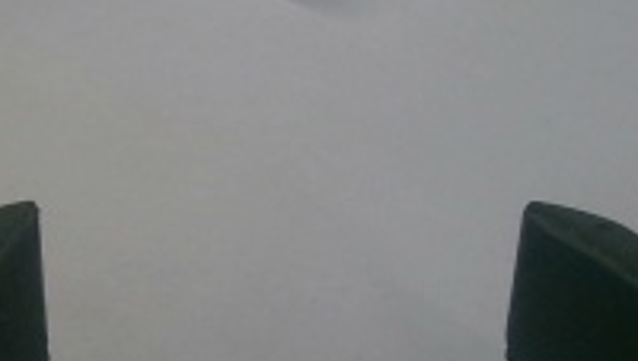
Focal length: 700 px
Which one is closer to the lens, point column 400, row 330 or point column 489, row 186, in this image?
point column 400, row 330
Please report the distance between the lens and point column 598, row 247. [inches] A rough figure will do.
4 inches
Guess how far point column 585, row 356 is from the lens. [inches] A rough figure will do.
4 inches
